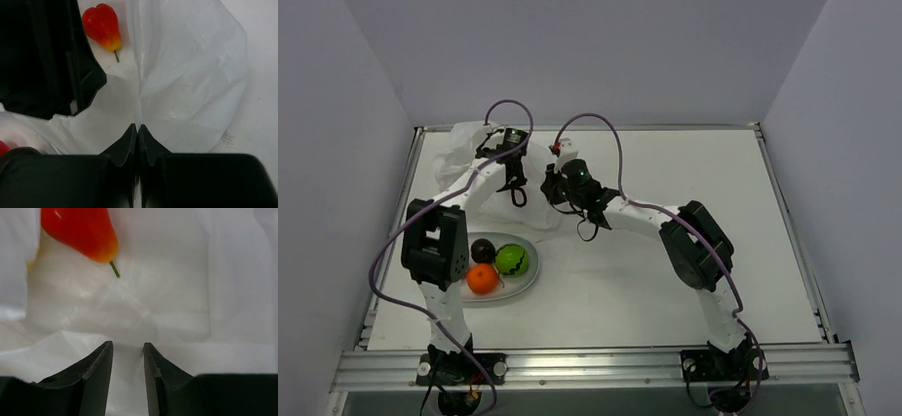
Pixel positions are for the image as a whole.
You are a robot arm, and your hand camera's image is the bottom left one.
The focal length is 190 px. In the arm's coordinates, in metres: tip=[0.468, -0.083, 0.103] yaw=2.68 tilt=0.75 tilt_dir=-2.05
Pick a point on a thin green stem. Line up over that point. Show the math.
Thin green stem: at (114, 269)
Going straight down, the gripper lands at: (129, 330)
Gap right in the picture ≈ -0.017 m
Gap up in the picture ≈ 0.071 m
Picture right, in the arm's axes = (cos(yaw), sin(yaw)) = (cos(2.68), sin(2.68)) = (-0.895, 0.445)
Picture up, in the arm's axes = (-sin(yaw), cos(yaw)) = (-0.445, -0.895)
Move = gap right × picture right + gap up × picture up = -0.017 × (-0.895, 0.445) + 0.071 × (-0.445, -0.895) = (-0.016, -0.071) m
New position = tip + move = (0.468, -0.083) + (-0.016, -0.071) = (0.452, -0.154) m
Distance to move = √((-0.016)² + (-0.071)²) = 0.073 m
Already lined up (within 0.02 m)? 0.073 ≥ 0.02, so no
